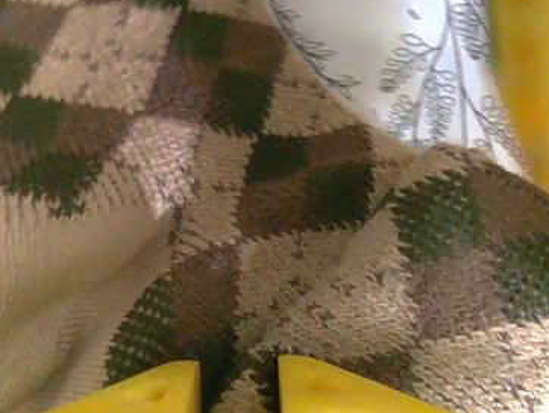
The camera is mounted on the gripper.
Prompt: So how far away from us is the spot at [345, 29] in this picture? Use millimeters.
Response: 137mm

Prompt: Work out how far the spot at [120, 107] is from the camera's viewpoint. Use millimeters.
Response: 116mm

Prompt: Between the spot at [181, 208] and the spot at [384, 400], which is at greater depth?
Response: the spot at [181, 208]

Prompt: From the camera, how far is the spot at [243, 255]? Use millimeters.
Response: 108mm

